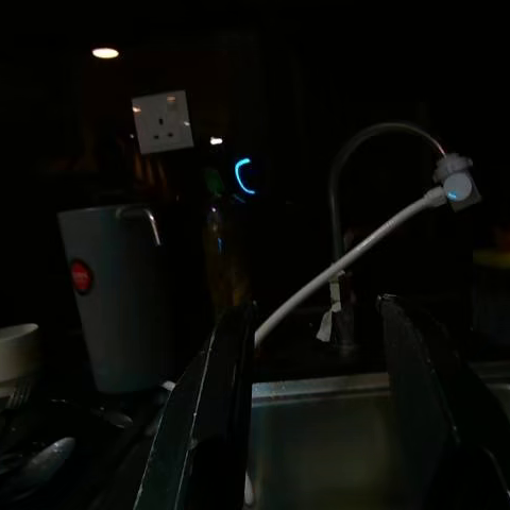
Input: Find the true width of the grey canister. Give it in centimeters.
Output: 11.1 cm, roughly.
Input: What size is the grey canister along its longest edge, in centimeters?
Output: Somewhere around 23.5 cm.
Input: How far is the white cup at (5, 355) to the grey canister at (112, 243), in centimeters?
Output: Around 22.7 cm.
